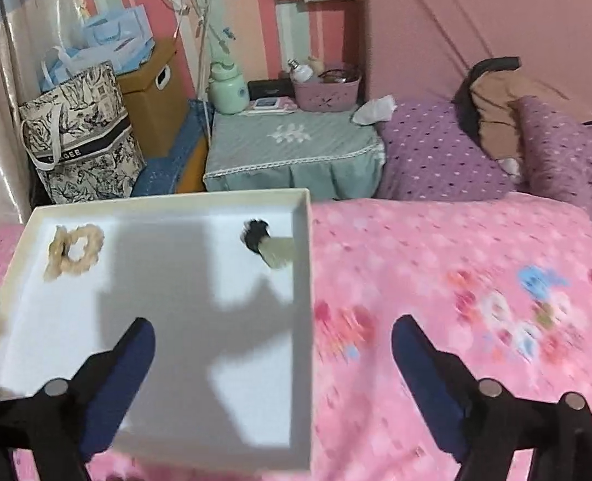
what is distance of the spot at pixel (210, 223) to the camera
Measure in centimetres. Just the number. 33.1
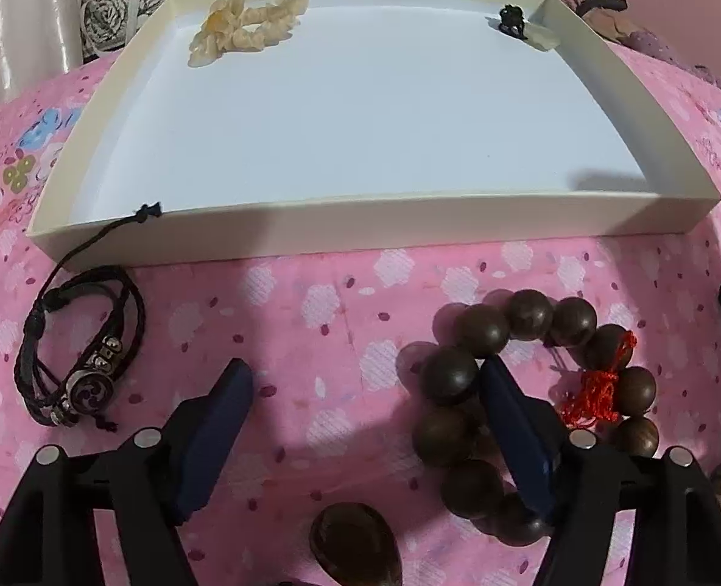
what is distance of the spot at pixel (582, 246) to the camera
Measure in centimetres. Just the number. 14.7
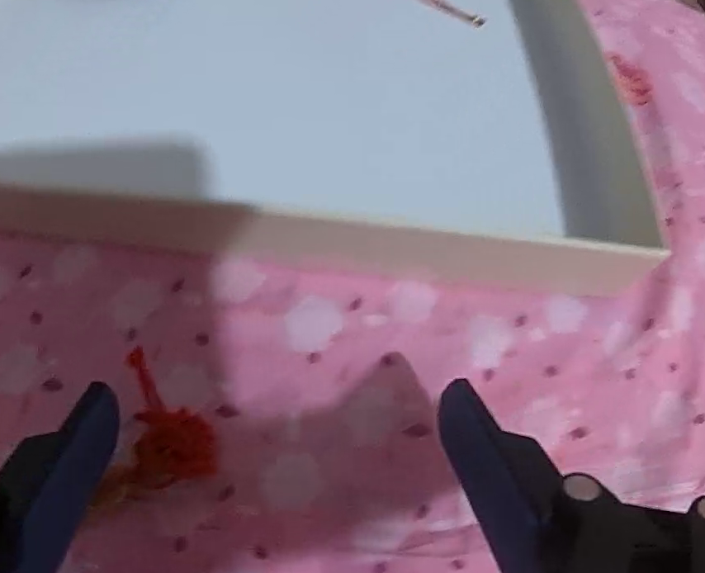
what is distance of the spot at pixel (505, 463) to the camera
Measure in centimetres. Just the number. 8.5
